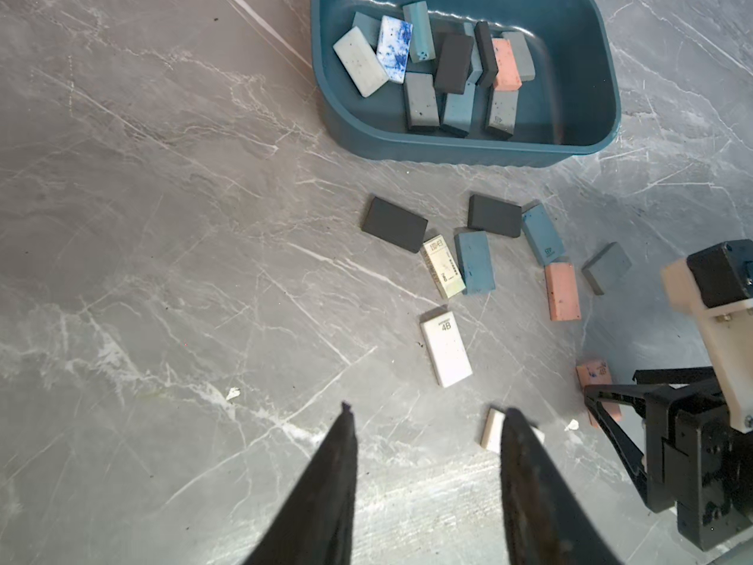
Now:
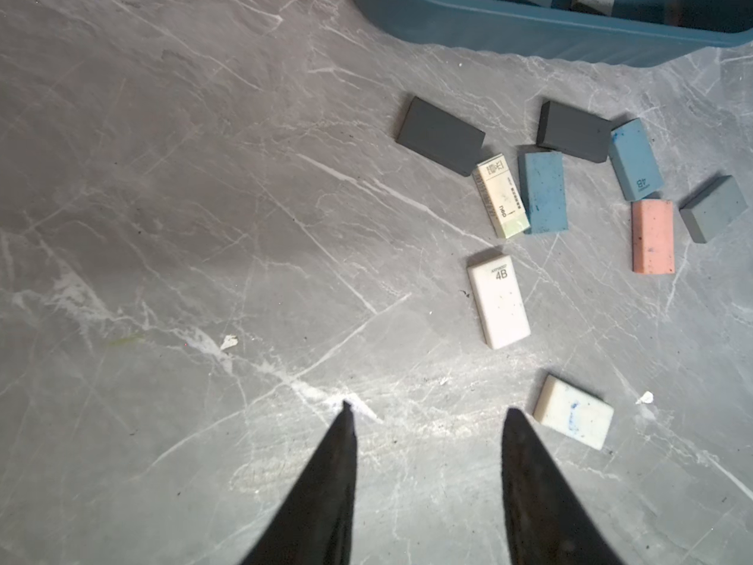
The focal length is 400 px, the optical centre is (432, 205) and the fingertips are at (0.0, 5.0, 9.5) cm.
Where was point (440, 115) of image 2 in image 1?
[394, 209]
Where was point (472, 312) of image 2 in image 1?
[426, 359]
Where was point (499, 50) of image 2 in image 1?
[435, 161]
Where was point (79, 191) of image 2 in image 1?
[123, 279]
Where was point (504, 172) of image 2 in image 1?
[443, 247]
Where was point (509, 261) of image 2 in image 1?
[451, 316]
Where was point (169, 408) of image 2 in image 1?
[183, 452]
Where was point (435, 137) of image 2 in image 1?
[390, 225]
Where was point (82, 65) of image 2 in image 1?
[132, 187]
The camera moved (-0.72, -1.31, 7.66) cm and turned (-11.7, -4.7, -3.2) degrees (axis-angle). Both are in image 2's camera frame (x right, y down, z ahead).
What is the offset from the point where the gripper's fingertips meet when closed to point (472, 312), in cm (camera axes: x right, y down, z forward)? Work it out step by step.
In image 1: (426, 359)
Lens distortion: small, but non-square pixels can throw off triangulation
Estimated depth ≈ 22.6 cm
Right of the camera ≈ 2.3 cm
Down from the camera ≈ 5.7 cm
Offset = (right, down, depth) - fingertips = (2.3, 5.7, 22.6) - (0.0, 5.0, 9.5) = (2.3, 0.7, 13.1) cm
Between the fingers? no
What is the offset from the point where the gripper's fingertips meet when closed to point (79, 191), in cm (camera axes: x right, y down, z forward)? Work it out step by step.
In image 1: (123, 279)
Lens distortion: small
Without the rotation = (123, 279) rotated by (11.7, 4.7, 3.2) degrees = (174, 179)
Parallax in x = 174 - 79 = 95 px
Pixels from centre = 174 - 432 = -258 px
Depth = (focal length × move right - pixels from centre × move ahead) / parallax = (400 × (-0.72) - (-258) × 7.66) / 95 = (-288 - (-1976.28)) / 95 = 1688.28 / 95 = 17.8 cm
Right of the camera = (x - centre x) × depth / focal length = (79 - 432) × 17.8 / 400 = -15.7 cm
Down from the camera = (y - centre y) × depth / focal length = (191 - 205) × 17.8 / 400 = -0.6 cm
Offset = (right, down, depth) - fingertips = (-15.7, -0.6, 17.8) - (0.0, 5.0, 9.5) = (-15.7, -5.6, 8.3) cm
Between the fingers? no
